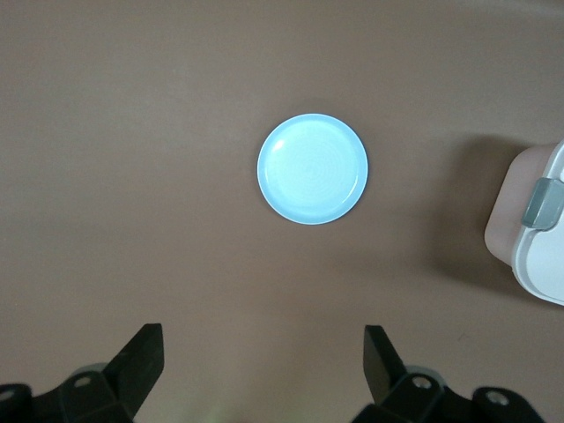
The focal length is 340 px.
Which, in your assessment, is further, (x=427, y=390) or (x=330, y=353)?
(x=330, y=353)

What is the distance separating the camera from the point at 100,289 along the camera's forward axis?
2.161 ft

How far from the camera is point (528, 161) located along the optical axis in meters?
0.505

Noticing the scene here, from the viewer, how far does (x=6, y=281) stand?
26.36 inches

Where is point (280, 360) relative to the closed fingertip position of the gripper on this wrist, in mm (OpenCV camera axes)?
(2, 219, 493)

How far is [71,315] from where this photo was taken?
0.672 meters

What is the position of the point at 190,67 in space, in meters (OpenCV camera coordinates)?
(-0.161, -0.253, 0.582)

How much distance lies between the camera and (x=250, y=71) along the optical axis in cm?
57.7

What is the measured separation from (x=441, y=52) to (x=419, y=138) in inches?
5.55

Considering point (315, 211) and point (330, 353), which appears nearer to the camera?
point (315, 211)

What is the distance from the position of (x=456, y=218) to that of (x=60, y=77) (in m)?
0.741

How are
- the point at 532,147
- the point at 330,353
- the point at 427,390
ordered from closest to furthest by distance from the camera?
1. the point at 427,390
2. the point at 532,147
3. the point at 330,353

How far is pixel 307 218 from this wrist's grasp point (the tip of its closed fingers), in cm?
44.2

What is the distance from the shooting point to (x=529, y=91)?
1.809 ft

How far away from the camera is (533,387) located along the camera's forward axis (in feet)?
2.070

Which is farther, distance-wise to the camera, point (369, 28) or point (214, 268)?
point (214, 268)

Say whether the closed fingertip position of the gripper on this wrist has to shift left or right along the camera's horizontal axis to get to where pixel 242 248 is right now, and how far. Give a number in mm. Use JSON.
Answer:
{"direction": "left", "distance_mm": 67}

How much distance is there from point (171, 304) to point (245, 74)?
0.444m

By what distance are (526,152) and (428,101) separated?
0.554ft

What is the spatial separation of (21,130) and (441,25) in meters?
0.754

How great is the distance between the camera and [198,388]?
0.679m

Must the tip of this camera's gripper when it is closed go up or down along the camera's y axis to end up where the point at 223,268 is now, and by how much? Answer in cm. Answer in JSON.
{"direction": "down", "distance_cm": 3.6}

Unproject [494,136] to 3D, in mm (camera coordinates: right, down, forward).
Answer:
(351, -132, 566)

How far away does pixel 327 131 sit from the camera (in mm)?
576

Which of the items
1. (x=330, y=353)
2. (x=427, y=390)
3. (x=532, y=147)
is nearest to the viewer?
(x=427, y=390)

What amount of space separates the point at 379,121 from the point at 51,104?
581mm

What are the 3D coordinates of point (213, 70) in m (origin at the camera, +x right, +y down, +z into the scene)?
(-0.121, -0.248, 0.580)
